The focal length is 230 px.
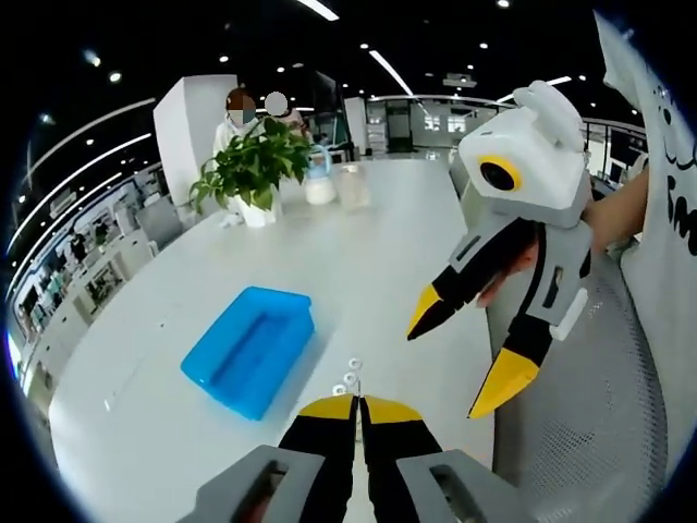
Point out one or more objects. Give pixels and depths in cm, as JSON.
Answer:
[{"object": "washers", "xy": [349, 377], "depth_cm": 25.1}, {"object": "potted plant", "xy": [253, 168], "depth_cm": 48.3}]

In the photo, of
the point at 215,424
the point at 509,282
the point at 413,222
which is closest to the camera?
the point at 215,424

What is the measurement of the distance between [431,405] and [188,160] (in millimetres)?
3202

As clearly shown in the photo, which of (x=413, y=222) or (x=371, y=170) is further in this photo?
(x=371, y=170)

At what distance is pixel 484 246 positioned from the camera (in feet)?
0.480

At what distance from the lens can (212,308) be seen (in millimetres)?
381

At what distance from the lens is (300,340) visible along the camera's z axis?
0.911 ft

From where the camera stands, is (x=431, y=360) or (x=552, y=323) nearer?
(x=552, y=323)

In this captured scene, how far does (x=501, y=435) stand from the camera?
6.54 inches

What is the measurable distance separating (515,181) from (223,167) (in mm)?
703

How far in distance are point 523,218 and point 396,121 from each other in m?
5.812

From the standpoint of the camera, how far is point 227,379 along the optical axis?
251 millimetres

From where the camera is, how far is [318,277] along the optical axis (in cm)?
41.7

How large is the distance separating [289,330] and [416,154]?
17.813 ft

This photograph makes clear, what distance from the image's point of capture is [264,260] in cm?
49.5

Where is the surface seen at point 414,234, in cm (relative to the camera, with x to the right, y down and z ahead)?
(12.2, -10.5, 50.3)

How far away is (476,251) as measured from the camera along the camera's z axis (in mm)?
151

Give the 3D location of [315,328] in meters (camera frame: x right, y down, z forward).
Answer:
(-0.065, 0.068, 0.319)
